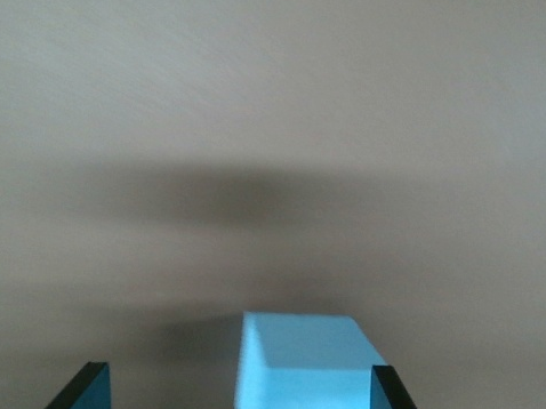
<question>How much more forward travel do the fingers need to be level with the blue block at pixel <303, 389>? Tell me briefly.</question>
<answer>Close to 0.7 centimeters.</answer>
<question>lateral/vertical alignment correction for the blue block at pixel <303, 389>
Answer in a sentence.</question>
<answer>Move the gripper 2.3 centimeters right and 1.0 centimeters down.</answer>
